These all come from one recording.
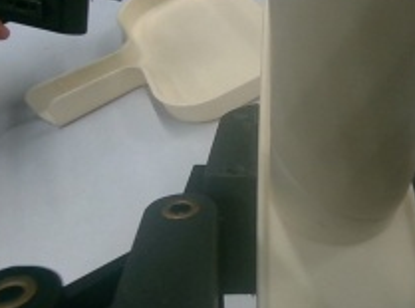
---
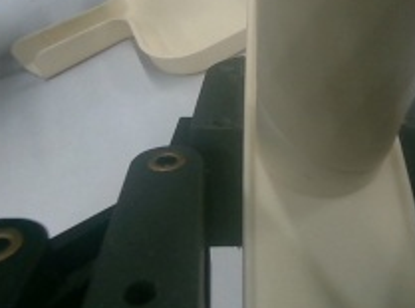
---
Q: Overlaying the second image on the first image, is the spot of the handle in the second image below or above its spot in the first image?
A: above
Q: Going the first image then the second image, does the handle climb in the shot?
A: yes
